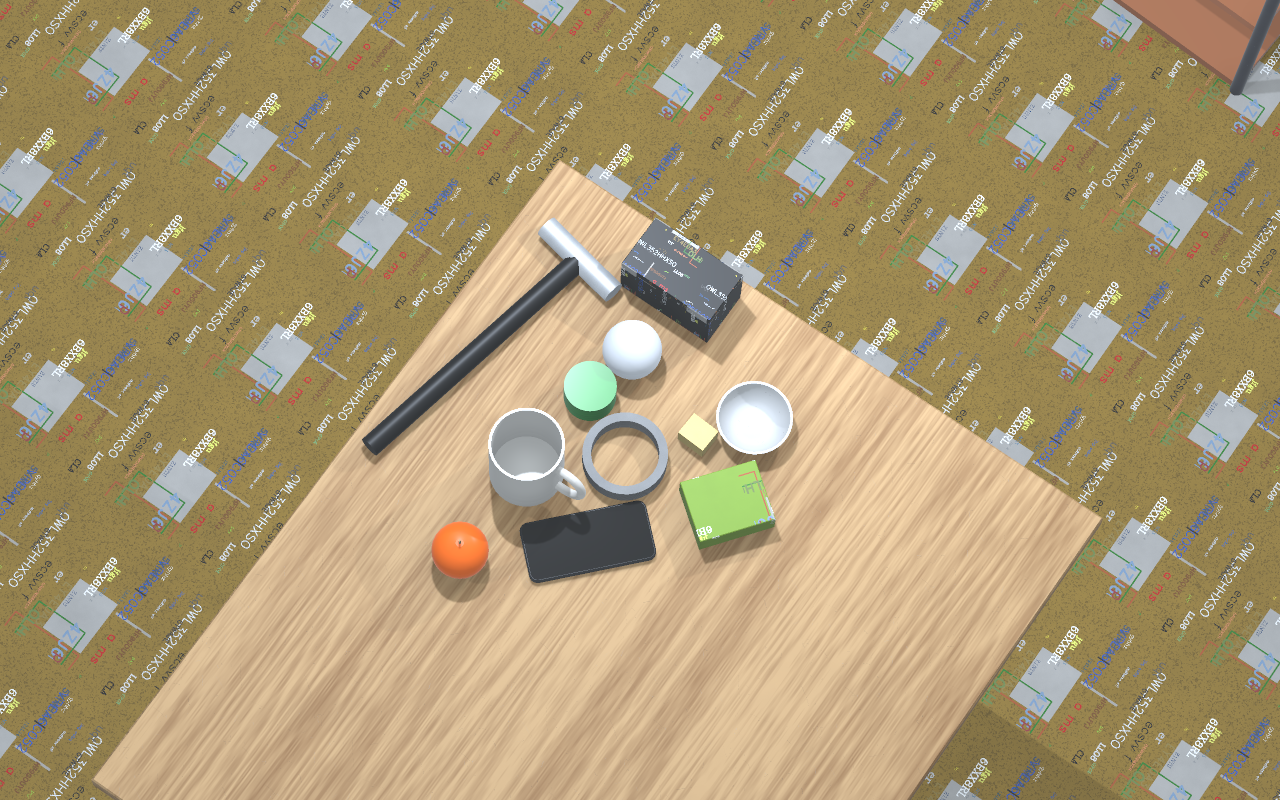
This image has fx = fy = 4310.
For this image, determine the depth of the cylinder at 590,390.
1. 163 cm
2. 480 cm
3. 280 cm
2.
Can you estimate how far the mug at 529,459 is from the cylinder at 590,390?
1. 10 cm
2. 6 cm
1.
How far back is the spot at 755,276 relative to the bowl at 754,417, as seen by the camera?
1. 41 cm
2. 81 cm
2.
Distance of the mug at 529,459 from camera < 280 cm?
1. Yes
2. No
2.
Need depth of the spot at 936,170 from the camera.
1. 2087 cm
2. 570 cm
3. 878 cm
4. 1354 cm
2.
What is the depth value of the spot at 720,491?
1. 220 cm
2. 477 cm
2.
Find the depth of the spot at 1063,561.
1. 1662 cm
2. 892 cm
3. 257 cm
4. 479 cm
4.
need distance the spot at 720,491 to the bowl at 754,417
1. 21 cm
2. 11 cm
3. 39 cm
4. 75 cm
2.
